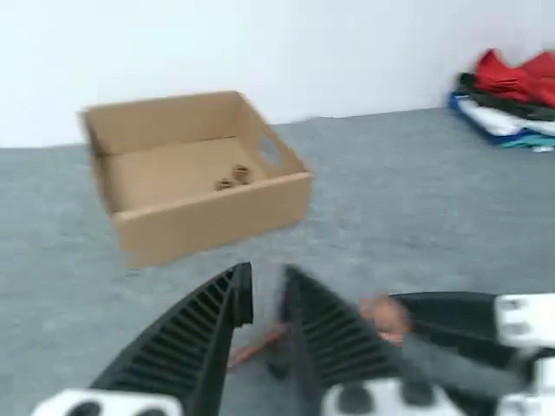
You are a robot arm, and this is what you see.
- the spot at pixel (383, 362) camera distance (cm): 8.4
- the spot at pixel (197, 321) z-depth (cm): 10.2
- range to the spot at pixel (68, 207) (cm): 40.7
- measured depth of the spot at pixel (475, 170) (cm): 55.6
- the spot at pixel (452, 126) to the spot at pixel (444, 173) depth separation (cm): 11.0
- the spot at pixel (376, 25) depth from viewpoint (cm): 55.9
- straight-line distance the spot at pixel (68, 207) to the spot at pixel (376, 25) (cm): 46.7
